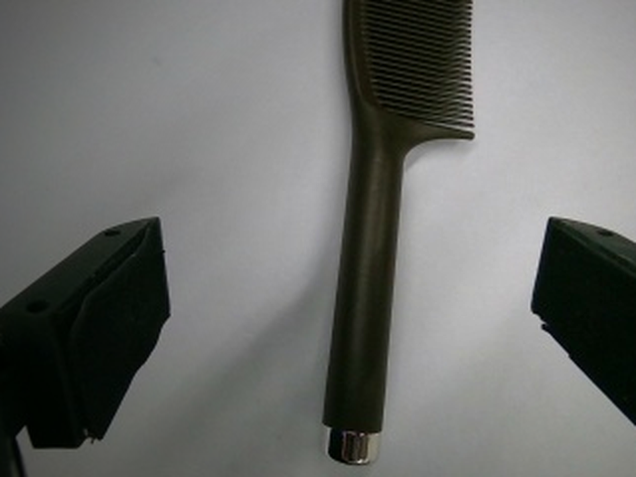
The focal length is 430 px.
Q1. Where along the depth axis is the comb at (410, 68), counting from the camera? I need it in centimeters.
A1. ~16.1 cm

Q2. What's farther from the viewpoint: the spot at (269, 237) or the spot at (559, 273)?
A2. The spot at (269, 237)

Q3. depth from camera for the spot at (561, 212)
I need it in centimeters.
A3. ~16.5 cm

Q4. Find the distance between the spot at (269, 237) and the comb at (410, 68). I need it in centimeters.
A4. ~8.2 cm

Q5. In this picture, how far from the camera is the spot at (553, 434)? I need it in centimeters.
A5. ~15.4 cm

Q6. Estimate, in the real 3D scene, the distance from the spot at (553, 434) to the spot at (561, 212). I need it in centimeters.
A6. ~8.3 cm

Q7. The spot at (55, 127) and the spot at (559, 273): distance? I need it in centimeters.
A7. ~16.6 cm

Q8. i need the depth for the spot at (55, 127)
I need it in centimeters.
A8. ~15.6 cm

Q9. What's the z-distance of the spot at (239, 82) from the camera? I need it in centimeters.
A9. ~16.3 cm

